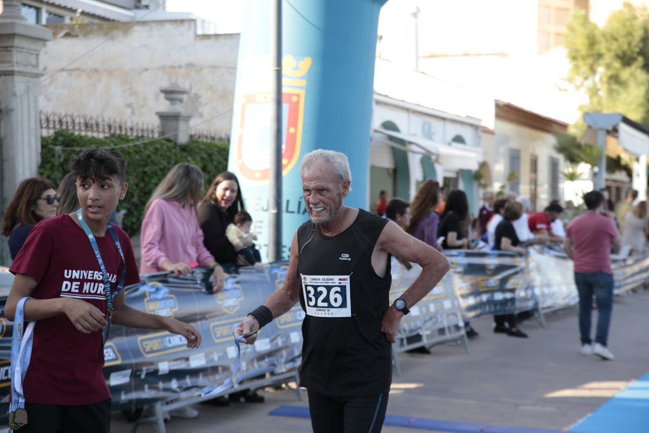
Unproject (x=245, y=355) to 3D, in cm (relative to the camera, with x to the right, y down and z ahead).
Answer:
(-62, 109, 720)

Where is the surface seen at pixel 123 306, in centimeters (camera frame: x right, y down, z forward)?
(-91, 41, 414)

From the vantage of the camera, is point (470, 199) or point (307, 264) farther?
point (470, 199)

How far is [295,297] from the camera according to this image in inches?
172

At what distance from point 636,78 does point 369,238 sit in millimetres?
35139

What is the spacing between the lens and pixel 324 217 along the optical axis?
394 centimetres

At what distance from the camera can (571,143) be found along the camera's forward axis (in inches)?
1371

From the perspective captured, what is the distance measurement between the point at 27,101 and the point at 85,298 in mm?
8736

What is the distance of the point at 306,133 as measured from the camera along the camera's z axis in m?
10.1

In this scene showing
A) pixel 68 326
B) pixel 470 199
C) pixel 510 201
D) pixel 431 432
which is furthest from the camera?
pixel 470 199

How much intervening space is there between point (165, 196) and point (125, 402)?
1.75 metres

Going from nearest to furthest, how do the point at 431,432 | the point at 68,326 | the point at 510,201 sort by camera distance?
the point at 68,326, the point at 431,432, the point at 510,201

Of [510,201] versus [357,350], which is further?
[510,201]

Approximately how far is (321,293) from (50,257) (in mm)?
1144

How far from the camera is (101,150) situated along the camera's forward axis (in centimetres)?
384

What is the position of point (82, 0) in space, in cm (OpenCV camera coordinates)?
(-745, -664, 2827)

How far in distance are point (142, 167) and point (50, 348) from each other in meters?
12.6

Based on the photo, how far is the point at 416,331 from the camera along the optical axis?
9711mm

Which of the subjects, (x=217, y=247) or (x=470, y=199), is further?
(x=470, y=199)

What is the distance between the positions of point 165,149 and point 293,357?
31.4ft

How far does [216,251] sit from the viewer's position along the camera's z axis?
7617 mm

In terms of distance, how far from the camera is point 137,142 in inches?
628

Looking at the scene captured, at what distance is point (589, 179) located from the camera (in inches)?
1425
